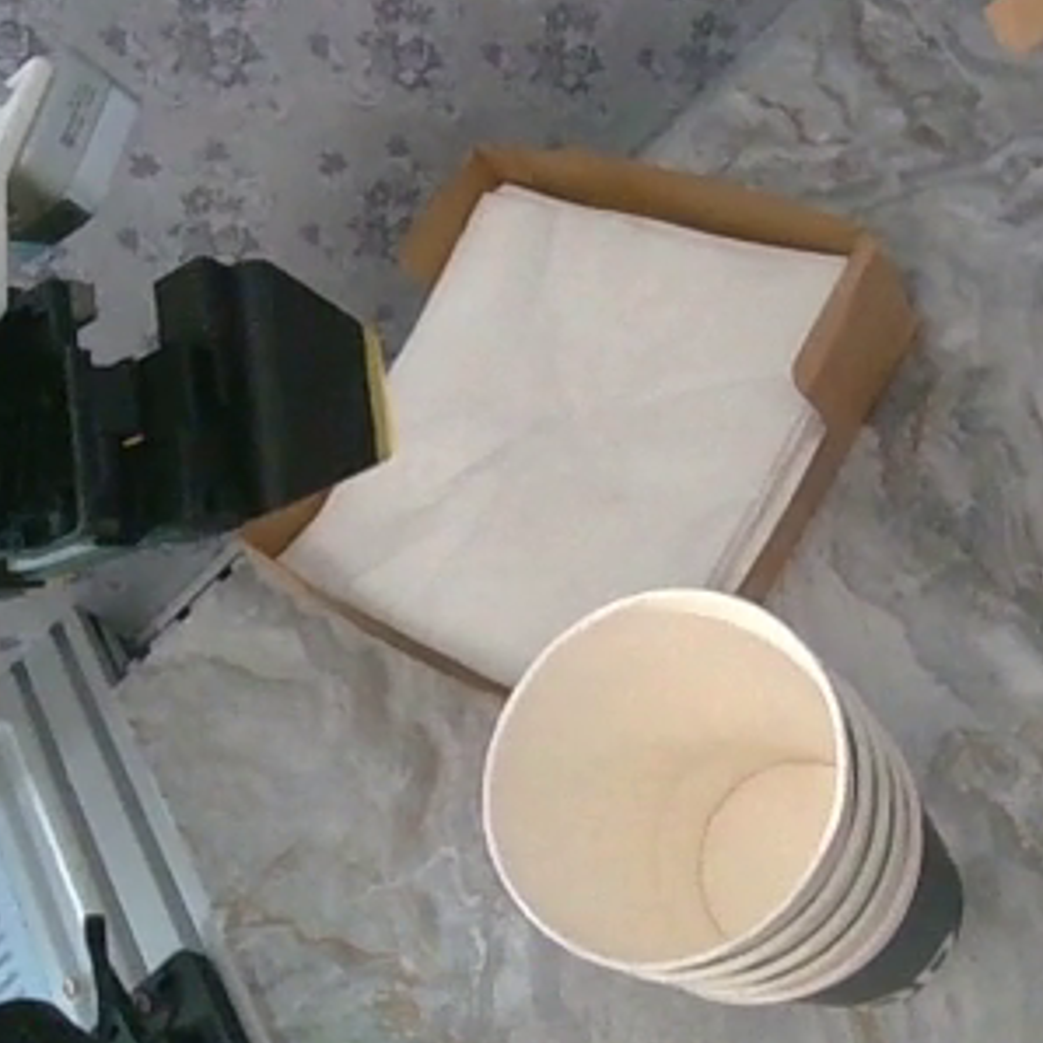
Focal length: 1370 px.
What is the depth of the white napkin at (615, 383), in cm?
55.6
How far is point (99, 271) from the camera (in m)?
0.596
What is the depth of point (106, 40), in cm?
53.3
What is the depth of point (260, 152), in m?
0.596
